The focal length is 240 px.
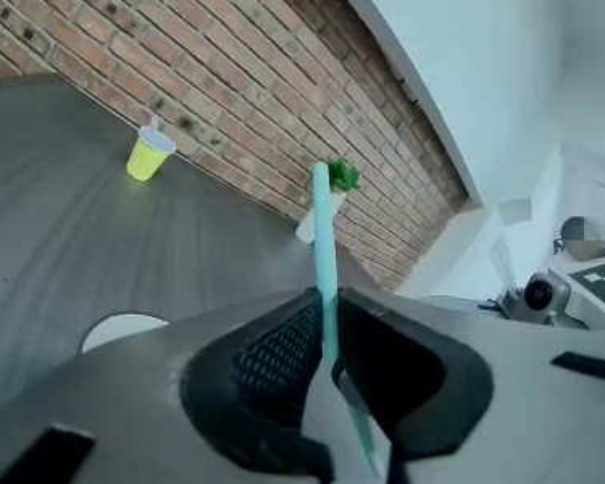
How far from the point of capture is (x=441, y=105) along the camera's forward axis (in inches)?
28.35

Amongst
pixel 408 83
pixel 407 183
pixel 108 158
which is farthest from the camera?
pixel 407 183

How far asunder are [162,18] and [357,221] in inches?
40.32

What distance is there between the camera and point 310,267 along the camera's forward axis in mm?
688

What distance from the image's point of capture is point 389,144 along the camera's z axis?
908mm

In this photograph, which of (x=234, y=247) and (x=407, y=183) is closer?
(x=234, y=247)

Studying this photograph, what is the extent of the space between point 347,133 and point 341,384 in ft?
2.77

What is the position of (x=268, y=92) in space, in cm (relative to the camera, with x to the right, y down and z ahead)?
(-11.0, -43.0, 62.5)

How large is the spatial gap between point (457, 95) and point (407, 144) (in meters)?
0.30

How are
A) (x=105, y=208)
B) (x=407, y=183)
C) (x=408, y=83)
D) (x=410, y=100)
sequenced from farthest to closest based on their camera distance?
(x=407, y=183), (x=410, y=100), (x=408, y=83), (x=105, y=208)

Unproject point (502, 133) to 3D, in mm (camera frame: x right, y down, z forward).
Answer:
(1111, -542, 991)

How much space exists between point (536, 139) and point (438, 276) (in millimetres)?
1151

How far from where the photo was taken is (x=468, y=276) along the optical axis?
62.92 inches

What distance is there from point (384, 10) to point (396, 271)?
1.37 metres

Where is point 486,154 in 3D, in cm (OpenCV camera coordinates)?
(97.6, -41.7, 101.9)

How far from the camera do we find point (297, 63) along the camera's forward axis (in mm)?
597

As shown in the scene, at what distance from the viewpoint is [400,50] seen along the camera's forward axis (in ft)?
1.83

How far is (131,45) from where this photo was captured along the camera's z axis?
16.70 inches

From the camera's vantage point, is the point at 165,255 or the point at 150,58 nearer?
the point at 165,255

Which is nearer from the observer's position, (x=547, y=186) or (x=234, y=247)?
(x=234, y=247)

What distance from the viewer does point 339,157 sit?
2.797 feet

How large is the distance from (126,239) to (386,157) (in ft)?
3.07

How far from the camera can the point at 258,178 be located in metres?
0.78
